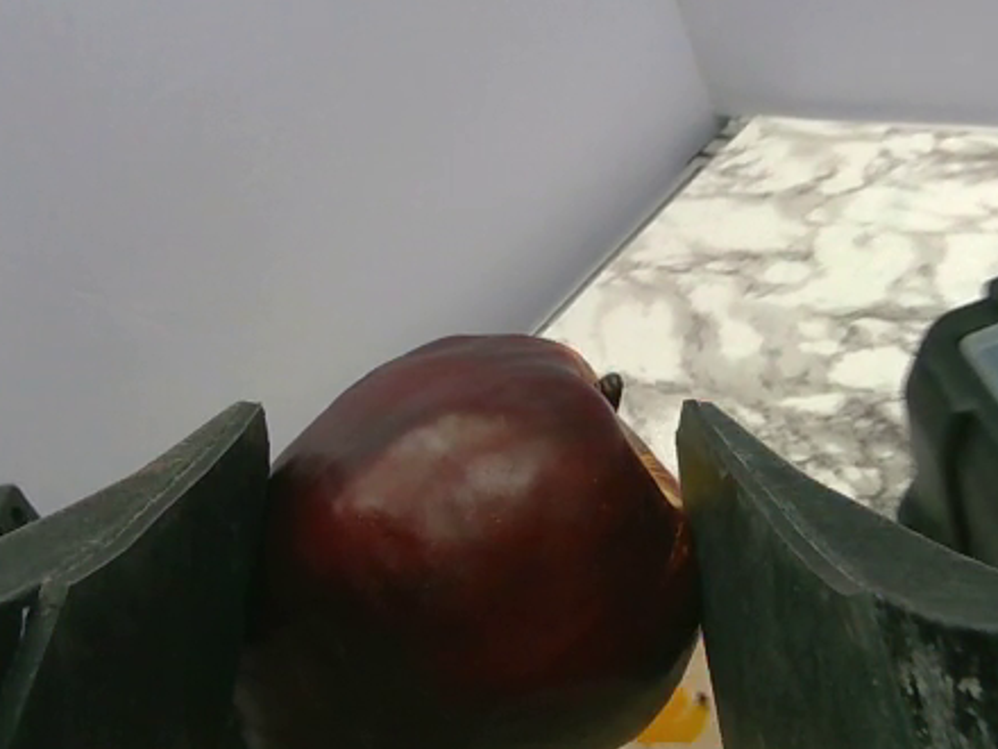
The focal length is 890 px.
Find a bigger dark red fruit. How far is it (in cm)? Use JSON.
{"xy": [477, 613], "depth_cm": 11.1}
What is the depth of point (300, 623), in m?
0.12
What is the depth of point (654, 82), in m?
0.84
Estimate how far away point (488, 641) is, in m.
0.11
